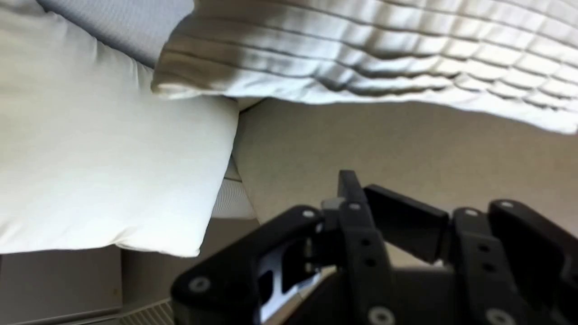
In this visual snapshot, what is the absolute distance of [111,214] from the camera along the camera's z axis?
0.390 metres

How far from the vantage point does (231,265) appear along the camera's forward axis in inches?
3.68

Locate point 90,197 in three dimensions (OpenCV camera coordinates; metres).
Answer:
(-0.222, 0.038, 0.364)

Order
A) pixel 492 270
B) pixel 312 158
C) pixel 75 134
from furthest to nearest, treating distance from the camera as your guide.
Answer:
pixel 312 158
pixel 75 134
pixel 492 270

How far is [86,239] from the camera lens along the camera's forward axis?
384 millimetres

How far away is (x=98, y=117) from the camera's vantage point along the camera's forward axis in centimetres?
35.7

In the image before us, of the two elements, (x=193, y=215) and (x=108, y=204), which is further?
(x=193, y=215)

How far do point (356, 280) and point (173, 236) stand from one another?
44.4 centimetres

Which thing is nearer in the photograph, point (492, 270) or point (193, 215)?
point (492, 270)

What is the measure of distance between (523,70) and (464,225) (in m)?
0.212

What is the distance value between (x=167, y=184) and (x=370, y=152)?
295 millimetres

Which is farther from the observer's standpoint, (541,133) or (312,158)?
(312,158)

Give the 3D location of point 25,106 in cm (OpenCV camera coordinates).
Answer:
(-24.9, -5.3, 31.0)

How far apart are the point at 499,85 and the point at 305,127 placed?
315mm

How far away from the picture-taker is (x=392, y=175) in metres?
0.500

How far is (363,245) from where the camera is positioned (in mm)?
96

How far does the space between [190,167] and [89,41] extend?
0.187 m

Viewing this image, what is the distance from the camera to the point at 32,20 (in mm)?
321

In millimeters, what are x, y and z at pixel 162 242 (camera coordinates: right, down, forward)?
(-183, 112, 467)

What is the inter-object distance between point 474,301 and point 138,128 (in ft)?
1.297

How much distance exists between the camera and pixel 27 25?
315mm

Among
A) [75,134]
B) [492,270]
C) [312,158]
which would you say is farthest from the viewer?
[312,158]

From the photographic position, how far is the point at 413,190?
492mm
